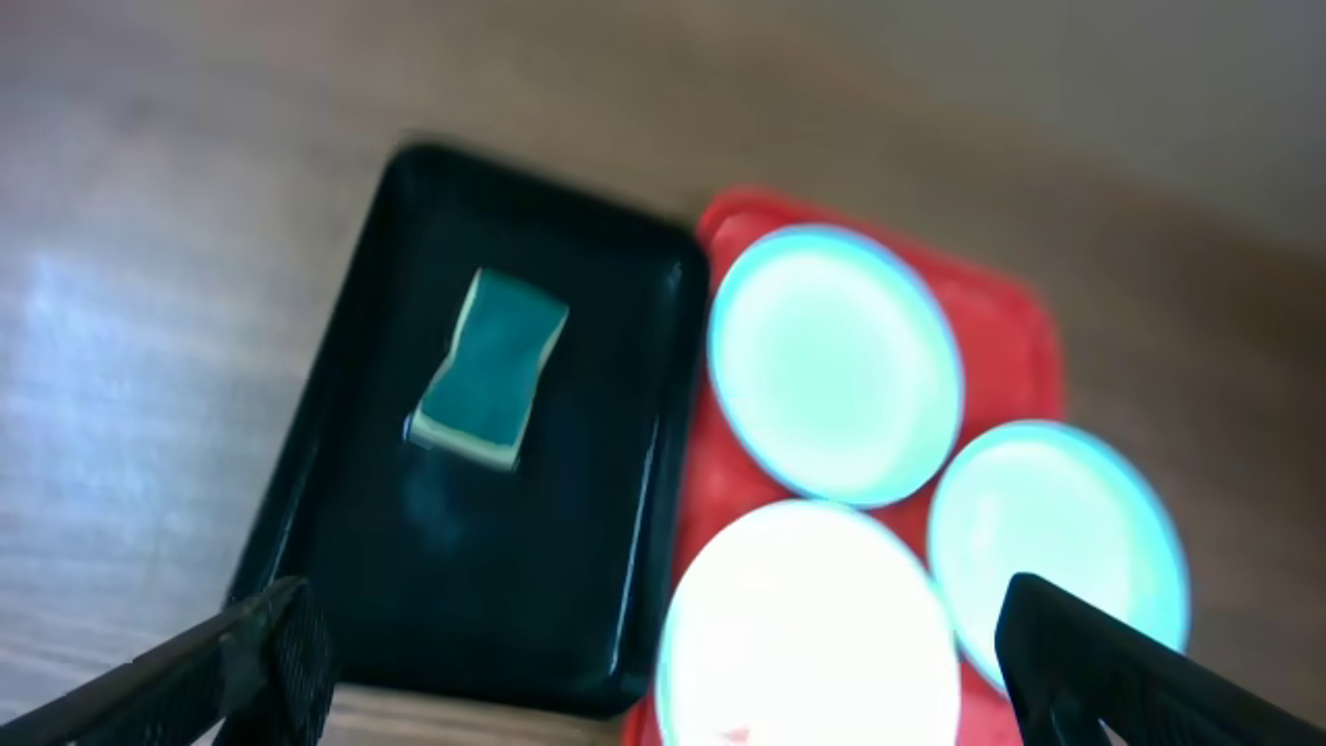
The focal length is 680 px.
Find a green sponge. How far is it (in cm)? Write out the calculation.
Pixel: (471, 413)
Edges: (458, 453), (519, 281)
Apparent span = √((519 - 458)² + (453 - 281)²) = 182 px
Actual span ≈ 9.6 cm
Distance = focal length × actual span / apparent span = 680 × 9.6 / 182 = 35.9 cm
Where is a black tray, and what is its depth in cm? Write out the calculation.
Pixel: (485, 570)
Edges: (421, 689), (589, 197)
Apparent span = √((589 - 421)² + (689 - 197)²) = 520 px
Actual span ≈ 26.9 cm
Distance = focal length × actual span / apparent span = 680 × 26.9 / 520 = 35.2 cm
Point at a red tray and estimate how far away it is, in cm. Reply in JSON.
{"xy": [1001, 322], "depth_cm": 51.7}
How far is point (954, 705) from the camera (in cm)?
38.6
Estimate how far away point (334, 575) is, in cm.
31.5
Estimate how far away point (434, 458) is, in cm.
34.6
